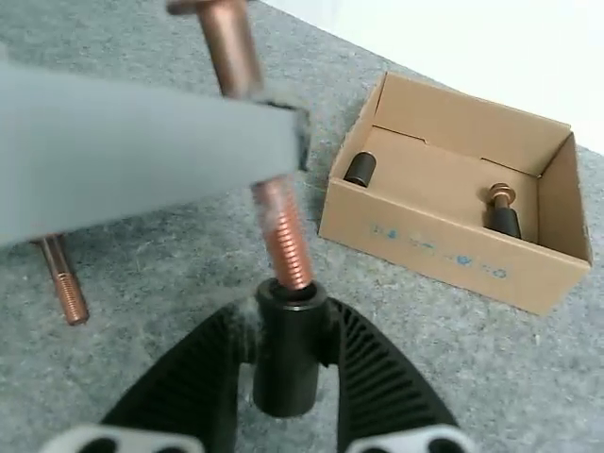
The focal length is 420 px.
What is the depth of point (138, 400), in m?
0.08
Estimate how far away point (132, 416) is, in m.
0.08
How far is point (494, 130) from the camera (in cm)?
35.1
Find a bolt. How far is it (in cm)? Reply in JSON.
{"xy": [502, 195], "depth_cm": 32.1}
